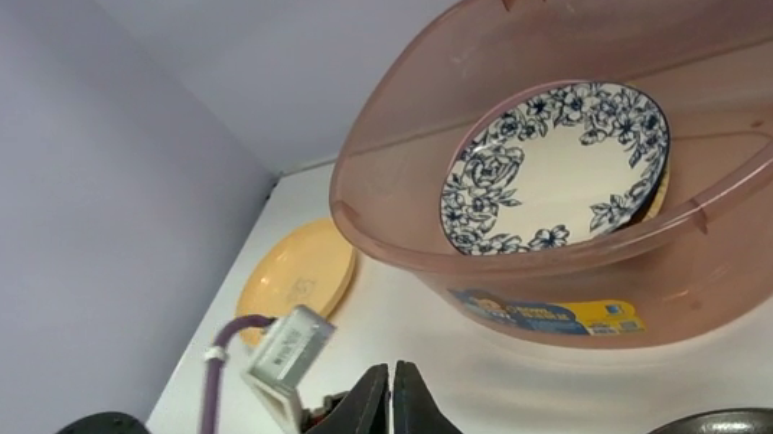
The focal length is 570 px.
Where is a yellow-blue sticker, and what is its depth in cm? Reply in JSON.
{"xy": [600, 319], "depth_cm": 38.0}
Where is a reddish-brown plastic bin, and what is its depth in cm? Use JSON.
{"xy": [747, 45], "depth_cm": 49.5}
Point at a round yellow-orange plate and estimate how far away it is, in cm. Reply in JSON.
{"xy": [309, 270], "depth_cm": 74.7}
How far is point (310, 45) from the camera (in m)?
0.746
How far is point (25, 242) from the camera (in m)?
0.734
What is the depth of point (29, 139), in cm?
74.0
